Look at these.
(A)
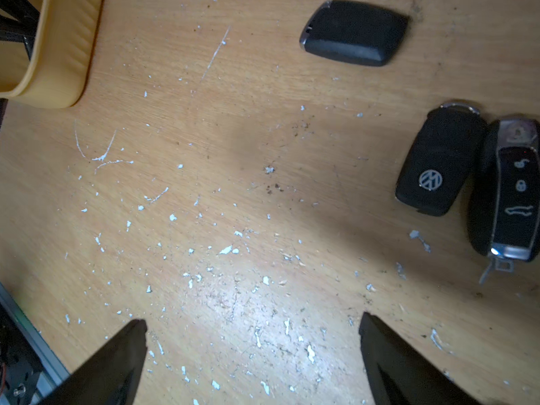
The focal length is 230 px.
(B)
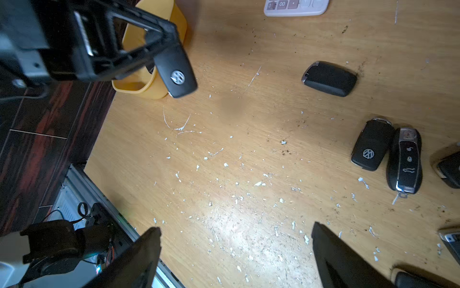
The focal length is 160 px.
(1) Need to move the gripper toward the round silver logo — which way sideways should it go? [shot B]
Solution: right
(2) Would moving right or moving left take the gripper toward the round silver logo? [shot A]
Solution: right
